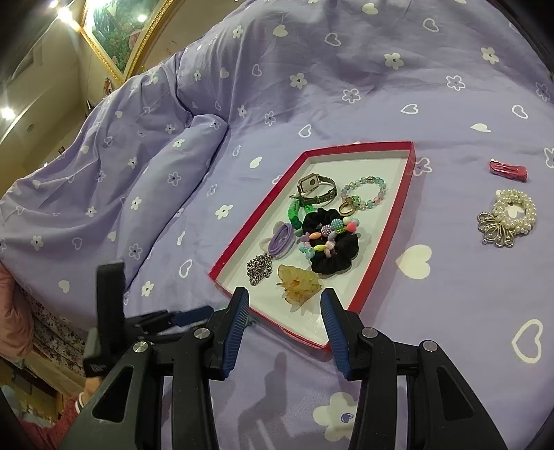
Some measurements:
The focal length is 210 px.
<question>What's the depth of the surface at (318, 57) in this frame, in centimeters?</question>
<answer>35.8cm.</answer>
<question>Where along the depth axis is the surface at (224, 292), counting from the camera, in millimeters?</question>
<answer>282mm.</answer>
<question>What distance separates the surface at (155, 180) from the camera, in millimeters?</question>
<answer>552mm.</answer>
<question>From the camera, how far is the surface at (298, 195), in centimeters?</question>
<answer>32.7cm.</answer>
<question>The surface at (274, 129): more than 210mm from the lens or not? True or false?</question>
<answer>True.</answer>
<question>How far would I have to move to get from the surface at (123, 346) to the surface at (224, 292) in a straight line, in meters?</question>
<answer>0.165m.</answer>
